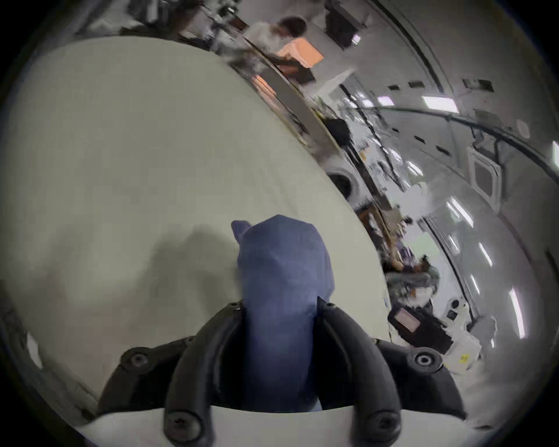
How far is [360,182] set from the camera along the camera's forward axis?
1.395 m
